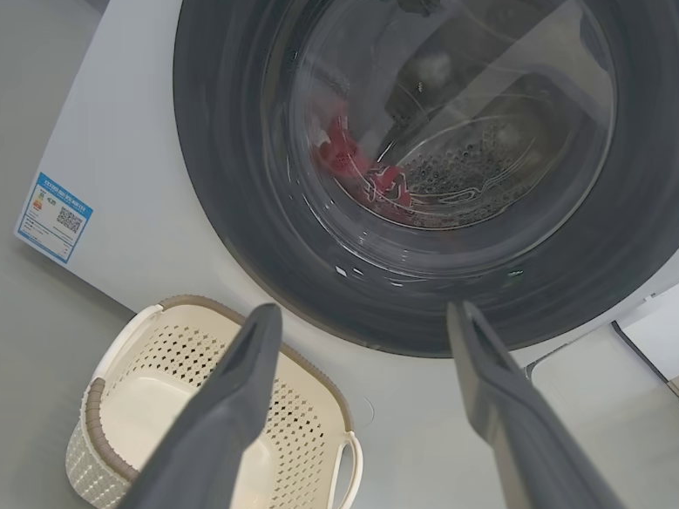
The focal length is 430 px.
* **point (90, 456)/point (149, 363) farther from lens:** Point (149, 363)
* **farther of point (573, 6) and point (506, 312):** Point (506, 312)
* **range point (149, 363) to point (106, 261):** 5 inches
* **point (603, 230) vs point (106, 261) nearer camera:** Point (603, 230)
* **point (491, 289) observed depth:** 17 inches
